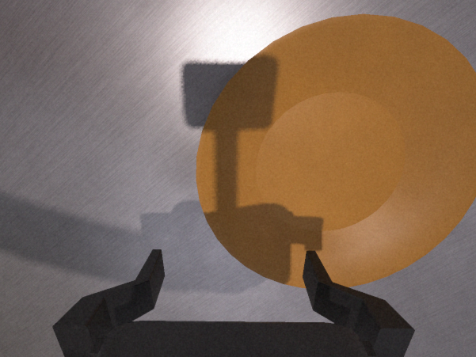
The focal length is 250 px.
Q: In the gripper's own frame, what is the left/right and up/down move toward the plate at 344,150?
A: right: 7.3 centimetres, up: 4.6 centimetres
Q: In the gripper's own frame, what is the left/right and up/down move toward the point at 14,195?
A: left: 16.2 centimetres, up: 1.0 centimetres
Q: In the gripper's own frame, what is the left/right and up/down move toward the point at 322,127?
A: right: 5.7 centimetres, up: 6.2 centimetres
